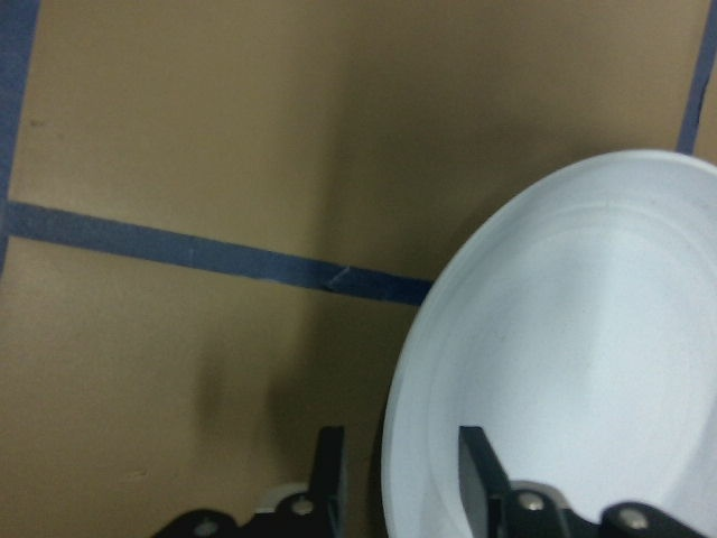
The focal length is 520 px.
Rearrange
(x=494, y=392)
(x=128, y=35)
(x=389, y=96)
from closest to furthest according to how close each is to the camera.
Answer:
(x=128, y=35), (x=389, y=96), (x=494, y=392)

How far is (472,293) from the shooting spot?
188 mm

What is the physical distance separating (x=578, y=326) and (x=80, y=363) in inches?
6.98

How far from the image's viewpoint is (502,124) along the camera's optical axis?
193 millimetres

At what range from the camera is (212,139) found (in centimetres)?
16.2

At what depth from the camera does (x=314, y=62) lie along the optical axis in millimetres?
168

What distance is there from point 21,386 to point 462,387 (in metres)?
0.143

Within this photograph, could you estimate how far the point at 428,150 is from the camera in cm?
18.6

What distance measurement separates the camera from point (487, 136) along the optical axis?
0.631 ft

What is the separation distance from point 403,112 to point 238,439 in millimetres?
126

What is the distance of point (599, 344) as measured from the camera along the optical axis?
21.1cm

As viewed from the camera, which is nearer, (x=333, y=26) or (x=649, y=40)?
(x=333, y=26)

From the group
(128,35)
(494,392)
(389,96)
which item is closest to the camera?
(128,35)

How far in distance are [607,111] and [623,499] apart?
0.540ft

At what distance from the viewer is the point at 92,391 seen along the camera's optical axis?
0.530 feet

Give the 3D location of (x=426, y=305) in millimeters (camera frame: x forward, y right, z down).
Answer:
(179, 20, 13)

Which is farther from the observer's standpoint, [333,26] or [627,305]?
[627,305]

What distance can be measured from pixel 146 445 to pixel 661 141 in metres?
0.229

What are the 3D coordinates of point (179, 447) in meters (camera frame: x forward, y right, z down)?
(0.173, -0.062, 0.060)

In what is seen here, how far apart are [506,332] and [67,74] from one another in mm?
166

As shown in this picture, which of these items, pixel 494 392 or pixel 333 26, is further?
pixel 494 392

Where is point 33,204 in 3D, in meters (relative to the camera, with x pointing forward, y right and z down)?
(0.149, -0.096, -0.018)

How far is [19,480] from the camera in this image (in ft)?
0.519
